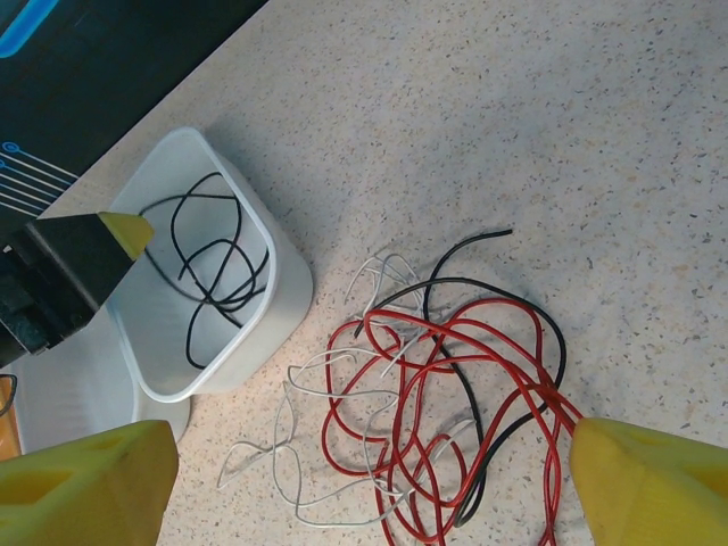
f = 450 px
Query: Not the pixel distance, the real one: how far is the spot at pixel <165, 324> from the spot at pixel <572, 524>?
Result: 36.4 cm.
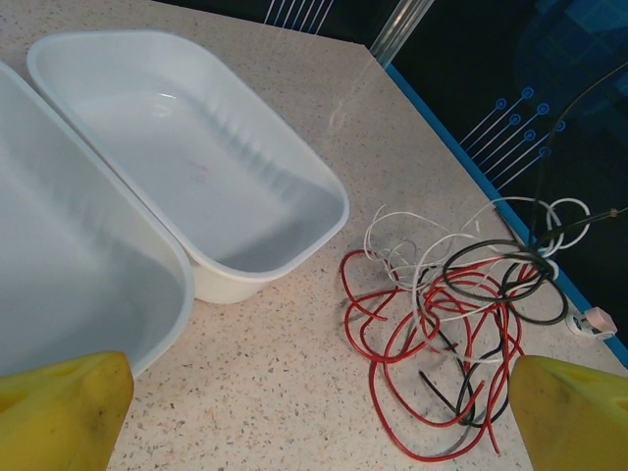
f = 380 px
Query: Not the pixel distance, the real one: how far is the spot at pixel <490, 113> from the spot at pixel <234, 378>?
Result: 62.0 cm.
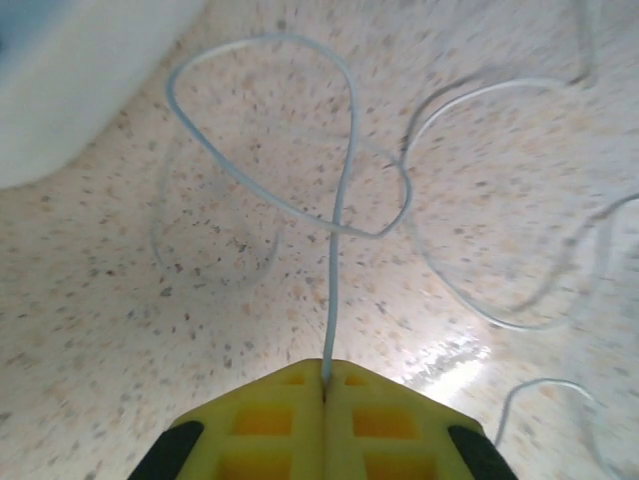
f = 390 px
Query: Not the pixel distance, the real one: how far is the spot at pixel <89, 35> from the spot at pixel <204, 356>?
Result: 10.5 cm.
